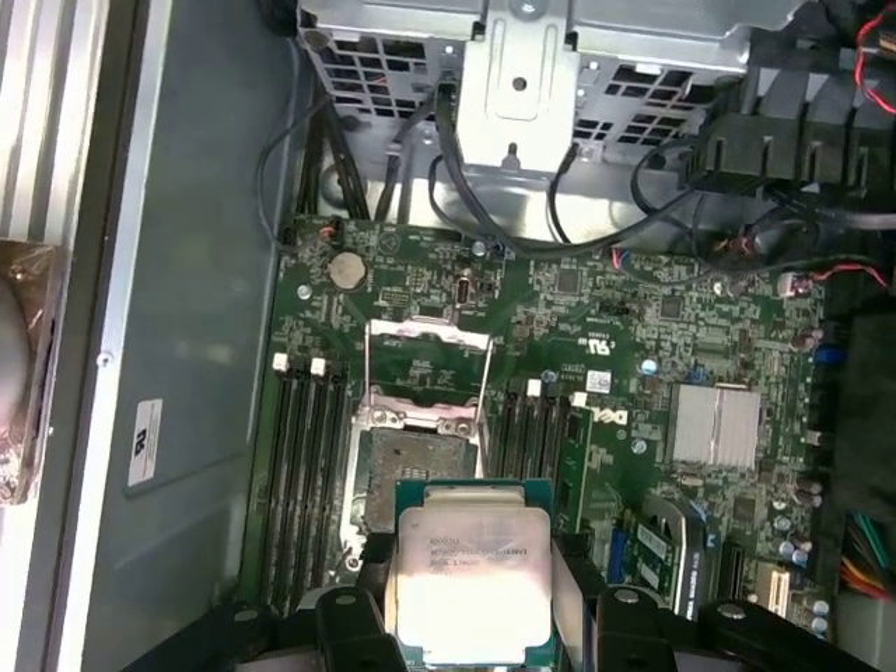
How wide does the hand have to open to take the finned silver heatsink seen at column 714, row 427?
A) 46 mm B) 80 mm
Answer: A
